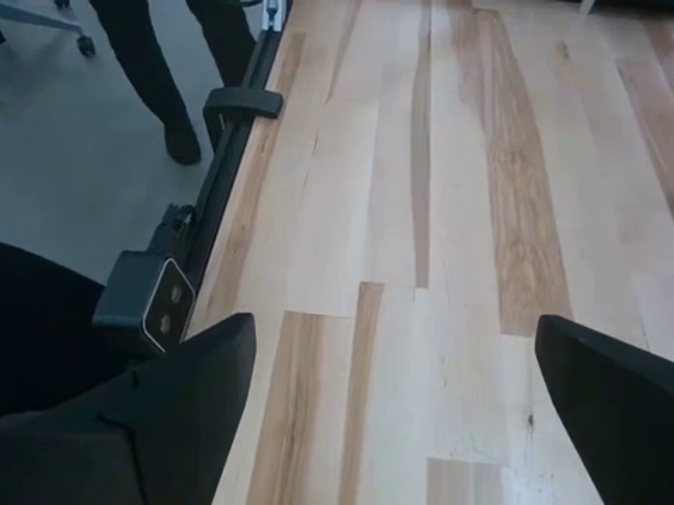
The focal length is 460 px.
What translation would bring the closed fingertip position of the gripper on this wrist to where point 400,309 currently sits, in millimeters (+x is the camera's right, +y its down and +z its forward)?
(26, 17, 177)

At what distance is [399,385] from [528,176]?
196mm

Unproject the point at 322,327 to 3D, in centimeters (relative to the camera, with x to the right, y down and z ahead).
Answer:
(-0.9, 4.6, 28.0)

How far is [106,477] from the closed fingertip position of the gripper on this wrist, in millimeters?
69

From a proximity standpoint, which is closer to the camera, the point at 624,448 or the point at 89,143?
the point at 624,448

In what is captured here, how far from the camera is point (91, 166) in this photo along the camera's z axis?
1.458 m

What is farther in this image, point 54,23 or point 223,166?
point 54,23

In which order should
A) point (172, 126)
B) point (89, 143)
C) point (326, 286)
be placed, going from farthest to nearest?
1. point (89, 143)
2. point (172, 126)
3. point (326, 286)

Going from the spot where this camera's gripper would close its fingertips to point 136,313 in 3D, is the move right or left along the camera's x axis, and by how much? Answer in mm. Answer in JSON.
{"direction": "left", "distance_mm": 110}

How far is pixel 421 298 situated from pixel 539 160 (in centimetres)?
16.2

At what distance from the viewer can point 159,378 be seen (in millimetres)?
73

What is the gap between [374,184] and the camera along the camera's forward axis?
344 millimetres

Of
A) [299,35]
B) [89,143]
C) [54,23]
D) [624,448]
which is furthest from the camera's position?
[54,23]

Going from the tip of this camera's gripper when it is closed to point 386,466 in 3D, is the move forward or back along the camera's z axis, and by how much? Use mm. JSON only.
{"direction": "forward", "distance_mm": 128}

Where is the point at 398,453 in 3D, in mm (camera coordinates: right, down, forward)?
(33, 107, 240)

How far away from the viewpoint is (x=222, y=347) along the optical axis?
0.286 feet

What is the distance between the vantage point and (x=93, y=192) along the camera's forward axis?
4.570 feet

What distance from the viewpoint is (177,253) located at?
0.278 m

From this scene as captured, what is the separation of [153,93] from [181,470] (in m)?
1.351

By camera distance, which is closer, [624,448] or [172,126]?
[624,448]

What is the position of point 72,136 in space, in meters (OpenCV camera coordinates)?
(-0.878, -0.385, 1.537)

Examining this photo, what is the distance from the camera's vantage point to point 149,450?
0.064 metres

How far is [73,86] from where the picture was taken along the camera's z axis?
66.61 inches

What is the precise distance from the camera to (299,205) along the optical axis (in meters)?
0.333

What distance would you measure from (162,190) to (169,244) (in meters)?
1.221

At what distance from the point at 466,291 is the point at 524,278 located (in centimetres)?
4.1

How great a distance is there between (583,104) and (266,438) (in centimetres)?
37.3
